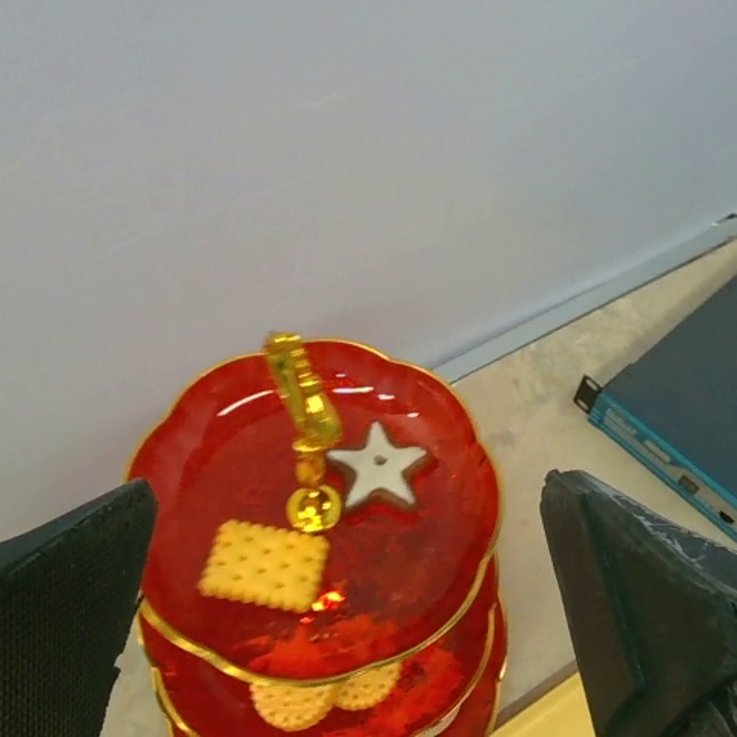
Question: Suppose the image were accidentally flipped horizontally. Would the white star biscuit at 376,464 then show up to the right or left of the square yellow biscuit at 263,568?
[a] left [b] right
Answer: a

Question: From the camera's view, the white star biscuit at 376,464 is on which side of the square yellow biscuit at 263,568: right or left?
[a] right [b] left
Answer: a

